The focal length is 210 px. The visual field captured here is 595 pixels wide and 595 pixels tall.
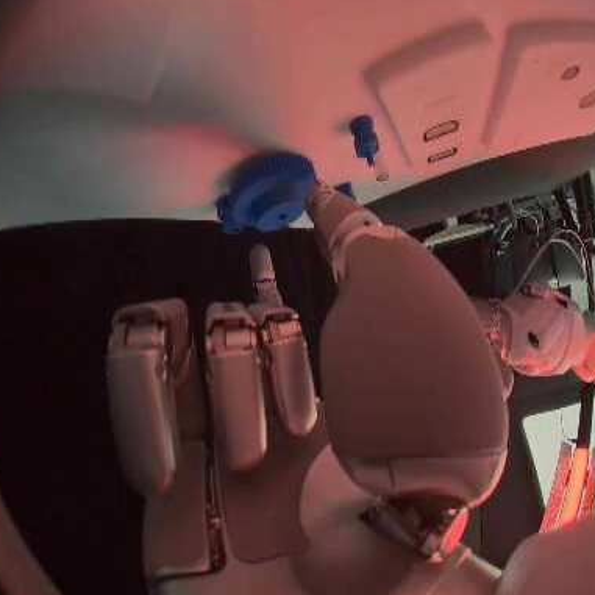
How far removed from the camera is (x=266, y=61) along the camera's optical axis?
0.052 metres

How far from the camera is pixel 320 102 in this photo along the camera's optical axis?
0.077 meters

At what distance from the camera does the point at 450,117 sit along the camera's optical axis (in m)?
0.077

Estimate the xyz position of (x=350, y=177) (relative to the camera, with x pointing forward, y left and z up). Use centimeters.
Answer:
(15.8, -4.3, 8.0)

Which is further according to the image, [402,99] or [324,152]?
[324,152]

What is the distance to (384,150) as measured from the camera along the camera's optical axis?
122 millimetres

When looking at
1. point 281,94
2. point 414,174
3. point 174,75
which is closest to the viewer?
point 174,75

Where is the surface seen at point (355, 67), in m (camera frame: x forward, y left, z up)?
(0.059, -0.020, 0.071)

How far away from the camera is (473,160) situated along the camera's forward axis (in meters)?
0.132

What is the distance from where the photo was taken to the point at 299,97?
72 millimetres

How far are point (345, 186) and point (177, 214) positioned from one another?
14.1cm

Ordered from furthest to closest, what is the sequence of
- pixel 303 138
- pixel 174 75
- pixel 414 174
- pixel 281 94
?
pixel 414 174, pixel 303 138, pixel 281 94, pixel 174 75

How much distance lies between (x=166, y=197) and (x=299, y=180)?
0.292 feet

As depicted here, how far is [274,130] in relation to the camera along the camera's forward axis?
90 millimetres

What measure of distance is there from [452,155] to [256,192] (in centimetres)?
14.7

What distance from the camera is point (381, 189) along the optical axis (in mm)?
195

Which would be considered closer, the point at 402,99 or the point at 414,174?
the point at 402,99

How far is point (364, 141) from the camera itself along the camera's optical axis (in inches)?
3.60

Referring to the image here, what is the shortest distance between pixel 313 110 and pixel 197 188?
0.276 feet

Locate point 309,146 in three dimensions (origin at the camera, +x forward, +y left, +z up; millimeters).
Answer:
(109, -6, 71)
